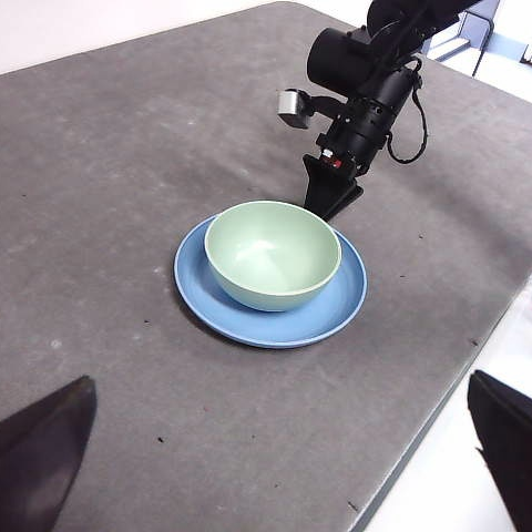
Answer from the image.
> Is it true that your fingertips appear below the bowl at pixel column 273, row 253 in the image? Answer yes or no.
yes
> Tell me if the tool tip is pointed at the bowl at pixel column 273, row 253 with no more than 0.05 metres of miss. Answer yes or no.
no
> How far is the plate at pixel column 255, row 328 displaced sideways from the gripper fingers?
left by 0.029 metres
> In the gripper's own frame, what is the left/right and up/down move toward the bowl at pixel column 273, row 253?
left by 0.014 metres and down by 0.112 metres
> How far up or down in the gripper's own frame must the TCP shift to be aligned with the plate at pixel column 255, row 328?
down by 0.157 metres
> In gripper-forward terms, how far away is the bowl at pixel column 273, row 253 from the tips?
approximately 0.429 metres
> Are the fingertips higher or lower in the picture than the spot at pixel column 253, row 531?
higher
